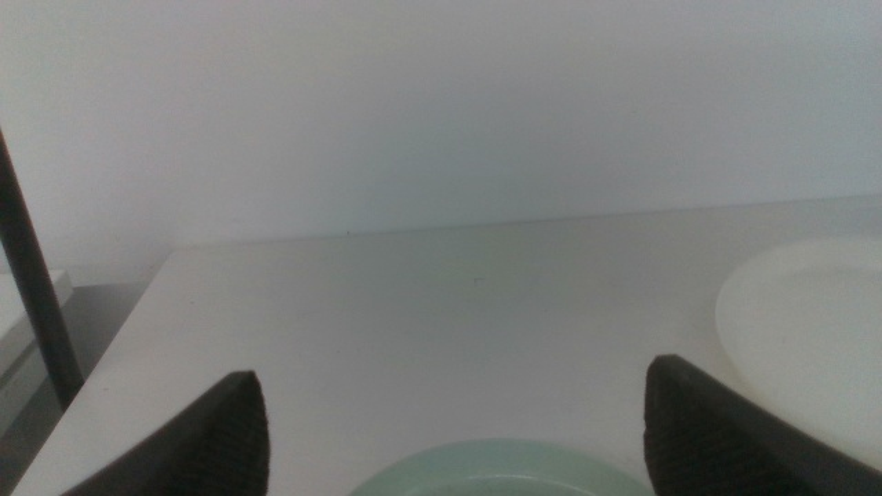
1. From the camera's view, to sweep the dark pole at x=36, y=290 away from the gripper, do you sweep to the left?
Yes
2. If the image were mistakenly rotated 180 degrees, which side of centre would the dark pole at x=36, y=290 land on, right or left?
Right
3. Reading the photo left to right like a line of English text, do you come to the white bowl at x=813, y=331 after or before the photo's centre?
After
